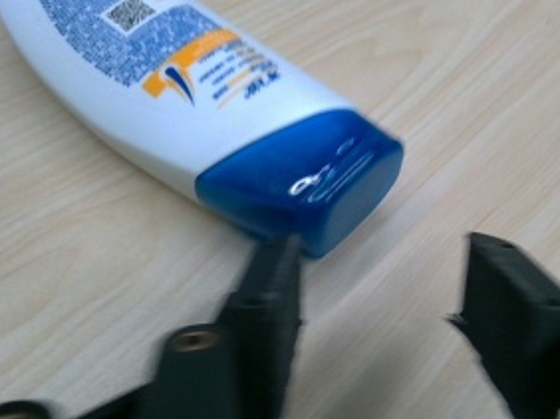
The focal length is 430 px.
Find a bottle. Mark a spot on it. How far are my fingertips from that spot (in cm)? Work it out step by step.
Where the fingertips would meet: at (384, 263), depth ≈ 11.2 cm
Bottle: at (207, 110), depth ≈ 12.5 cm
Ahead = object depth - fingertip depth = 12.5 - 11.2 = 1.3 cm
Right of the fingertips ≈ -5.0 cm
Down from the fingertips ≈ -4.4 cm
Total distance = √(ahead² + right² + down²) = √(1.3² + (-5.0)² + (-4.4)²) = 6.8 cm
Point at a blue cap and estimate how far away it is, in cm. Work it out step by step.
Position in the image: (306, 181)
Edge pixels: (248, 229), (361, 117)
Apparent size = √((361 - 248)² + (229 - 117)²) = 159 px
True size ≈ 4.8 cm
Depth = focal length × true size / apparent size = 430 × 4.8 / 159 = 13.0 cm
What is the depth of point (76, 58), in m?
0.14
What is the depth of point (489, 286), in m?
0.08
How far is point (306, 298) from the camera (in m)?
0.13
